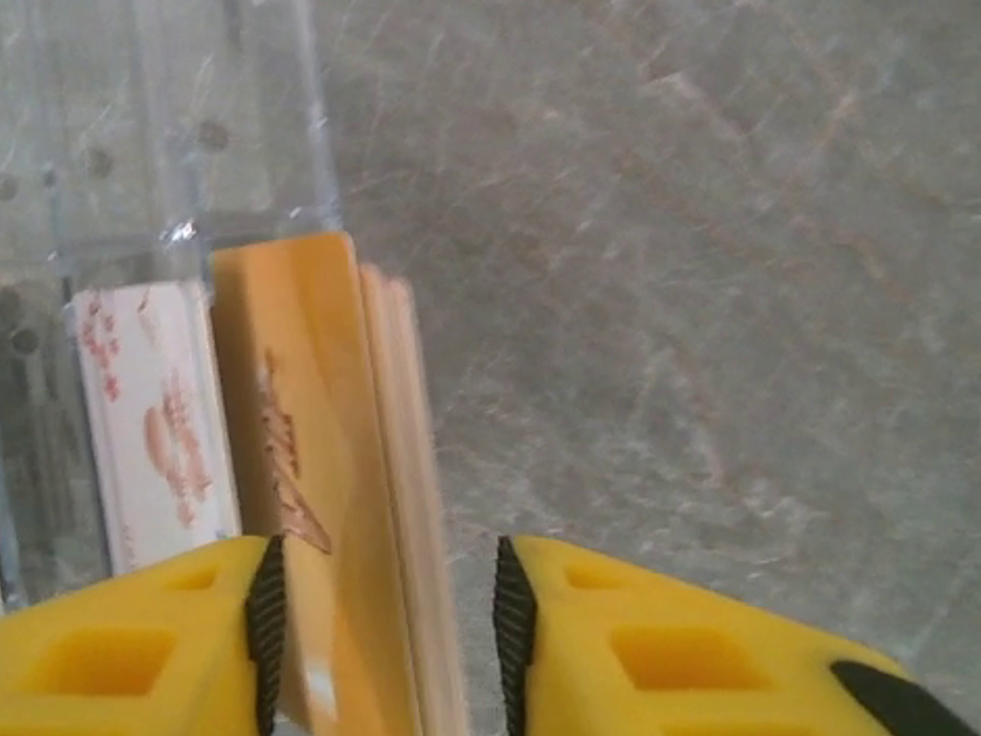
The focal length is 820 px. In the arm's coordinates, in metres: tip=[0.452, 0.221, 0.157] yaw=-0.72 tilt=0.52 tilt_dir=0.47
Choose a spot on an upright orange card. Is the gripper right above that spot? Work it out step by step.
Upright orange card: pixel (323, 440)
Going straight down, the gripper lands at: (357, 516)
Offset right in the picture ~ -0.003 m
Offset up in the picture ~ 0.009 m
Picture right, in the arm's axes = (cos(yaw), sin(yaw)) = (cos(-0.72), sin(-0.72)) = (0.752, -0.659)
Picture up, in the arm's axes = (-sin(yaw), cos(yaw)) = (0.659, 0.752)
Move = offset right * picture right + offset up * picture up = -0.003 * (0.752, -0.659) + 0.009 * (0.659, 0.752) = (0.004, 0.009) m
Target = tip + move = (0.452, 0.221) + (0.004, 0.009) = (0.456, 0.230) m
Length of the move = sqrt(0.004**2 + 0.009**2) = 0.010 m
Lined up (within 0.02 m)? 0.010 < 0.02, so yes
